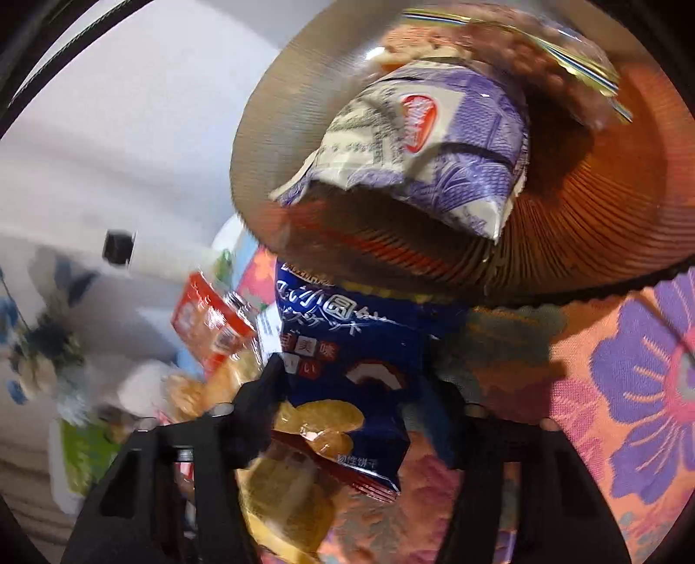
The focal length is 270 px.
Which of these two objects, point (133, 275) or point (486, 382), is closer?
point (486, 382)

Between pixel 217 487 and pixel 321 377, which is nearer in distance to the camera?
pixel 217 487

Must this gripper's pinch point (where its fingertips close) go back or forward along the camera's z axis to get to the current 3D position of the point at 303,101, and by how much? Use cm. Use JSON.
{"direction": "forward", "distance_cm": 2.8}

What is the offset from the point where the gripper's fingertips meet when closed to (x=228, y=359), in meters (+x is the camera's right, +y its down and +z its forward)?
(-0.084, 0.013, 0.042)

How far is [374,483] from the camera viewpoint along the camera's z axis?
0.095 m

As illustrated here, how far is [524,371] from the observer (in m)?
0.090

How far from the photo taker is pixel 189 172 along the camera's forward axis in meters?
0.246

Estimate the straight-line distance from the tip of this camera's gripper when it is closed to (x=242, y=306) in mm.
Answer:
105

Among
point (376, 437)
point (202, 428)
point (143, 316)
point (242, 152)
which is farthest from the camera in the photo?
point (143, 316)

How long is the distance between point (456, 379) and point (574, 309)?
0.204 ft

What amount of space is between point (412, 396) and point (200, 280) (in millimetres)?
170

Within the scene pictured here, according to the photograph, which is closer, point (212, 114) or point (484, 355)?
point (484, 355)

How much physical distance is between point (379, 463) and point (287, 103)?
0.219 meters

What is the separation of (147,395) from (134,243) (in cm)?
23.0

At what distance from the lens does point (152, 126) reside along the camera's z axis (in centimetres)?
18.4

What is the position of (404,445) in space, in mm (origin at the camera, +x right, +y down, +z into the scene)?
(24, 62, 93)

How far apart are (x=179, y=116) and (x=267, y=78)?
0.131 meters

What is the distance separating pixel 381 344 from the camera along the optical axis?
0.102 m

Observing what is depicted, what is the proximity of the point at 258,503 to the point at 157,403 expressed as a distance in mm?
307

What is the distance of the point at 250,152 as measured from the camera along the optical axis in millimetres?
138

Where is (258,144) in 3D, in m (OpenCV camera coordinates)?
(-0.054, -0.090, 0.142)

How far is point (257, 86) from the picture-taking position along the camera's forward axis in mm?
145

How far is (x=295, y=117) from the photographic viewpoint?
0.155m

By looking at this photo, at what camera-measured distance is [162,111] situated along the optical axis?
0.592ft

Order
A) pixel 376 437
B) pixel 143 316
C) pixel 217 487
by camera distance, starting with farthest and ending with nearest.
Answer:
pixel 143 316, pixel 376 437, pixel 217 487

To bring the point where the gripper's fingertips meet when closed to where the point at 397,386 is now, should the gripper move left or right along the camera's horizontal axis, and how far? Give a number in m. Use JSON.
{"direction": "right", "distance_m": 0.020}

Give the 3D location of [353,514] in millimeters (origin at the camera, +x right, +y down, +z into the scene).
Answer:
(5, 143, 125)
